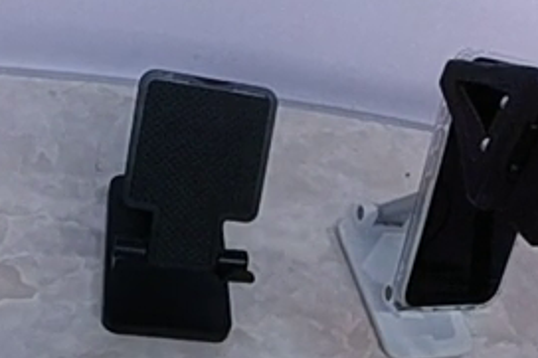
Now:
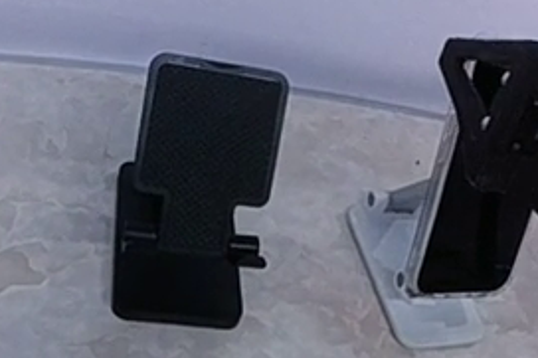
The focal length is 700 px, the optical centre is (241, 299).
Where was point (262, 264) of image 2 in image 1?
[250, 278]
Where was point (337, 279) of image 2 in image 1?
[326, 292]
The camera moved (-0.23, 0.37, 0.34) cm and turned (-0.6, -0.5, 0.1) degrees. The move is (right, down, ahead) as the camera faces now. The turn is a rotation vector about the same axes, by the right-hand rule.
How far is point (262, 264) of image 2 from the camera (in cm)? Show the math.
In image 1: (250, 278)
Lens distortion: small
Corrected for the turn = (250, 278) rotated by (0.6, 0.5, -0.1) degrees = (256, 271)
Parallax in y = 271 - 264 = 7 px, too small to triangulate
Depth: about 35.2 cm
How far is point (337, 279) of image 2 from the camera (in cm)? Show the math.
In image 1: (326, 292)
Lens distortion: small
Corrected for the turn = (326, 292) rotated by (0.6, 0.5, -0.1) degrees = (332, 285)
Parallax in y = 285 - 279 = 6 px, too small to triangulate
Depth: about 42.2 cm
